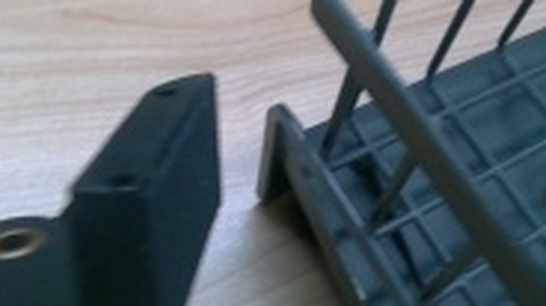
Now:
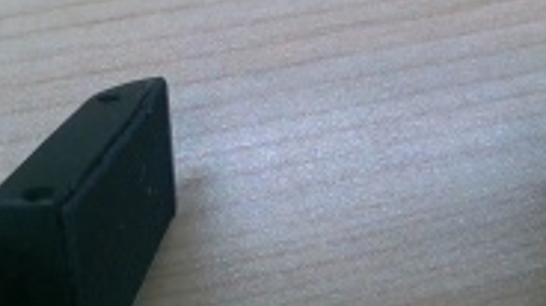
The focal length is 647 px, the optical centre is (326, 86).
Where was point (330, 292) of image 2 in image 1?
out of view
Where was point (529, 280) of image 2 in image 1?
out of view
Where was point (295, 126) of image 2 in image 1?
out of view
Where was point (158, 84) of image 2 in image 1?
on the gripper
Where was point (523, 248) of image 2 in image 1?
out of view
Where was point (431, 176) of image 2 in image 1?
out of view
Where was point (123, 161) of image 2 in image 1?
on the gripper
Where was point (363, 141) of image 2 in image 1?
out of view
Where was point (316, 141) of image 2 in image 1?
out of view
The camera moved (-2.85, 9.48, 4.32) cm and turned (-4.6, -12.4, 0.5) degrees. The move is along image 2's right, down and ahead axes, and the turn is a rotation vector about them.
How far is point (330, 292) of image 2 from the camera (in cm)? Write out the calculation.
Match in image 1: out of view, so can't triangulate
Depth by eye ≈ 10.3 cm
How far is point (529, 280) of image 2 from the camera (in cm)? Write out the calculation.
Match in image 1: out of view, so can't triangulate
Depth by eye ≈ 10.4 cm
